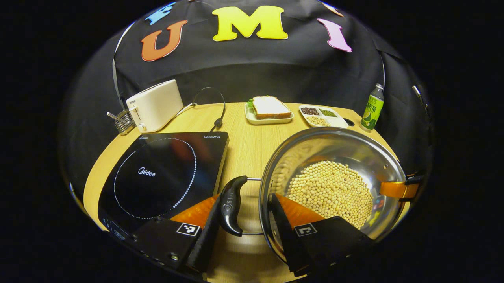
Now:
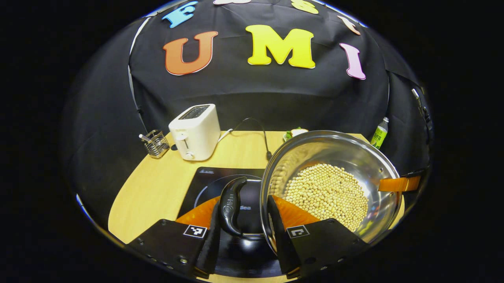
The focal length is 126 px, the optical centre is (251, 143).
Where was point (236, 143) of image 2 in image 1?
[195, 114]
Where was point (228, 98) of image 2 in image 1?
[194, 75]
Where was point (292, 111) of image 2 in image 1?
[263, 83]
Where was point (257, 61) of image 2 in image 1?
[222, 38]
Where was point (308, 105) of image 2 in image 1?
[282, 76]
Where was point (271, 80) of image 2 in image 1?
[238, 53]
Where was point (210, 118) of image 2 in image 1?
[164, 91]
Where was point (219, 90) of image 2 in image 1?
[186, 68]
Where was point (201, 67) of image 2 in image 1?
[170, 50]
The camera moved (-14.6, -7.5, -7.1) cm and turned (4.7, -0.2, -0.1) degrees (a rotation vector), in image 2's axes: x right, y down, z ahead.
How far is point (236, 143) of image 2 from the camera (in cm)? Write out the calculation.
Match in image 1: (195, 114)
Lens distortion: too large to triangulate
Estimated depth ≈ 48.4 cm
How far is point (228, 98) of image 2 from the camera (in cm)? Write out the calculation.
Match in image 1: (194, 75)
Lens distortion: too large to triangulate
Estimated depth ≈ 54.1 cm
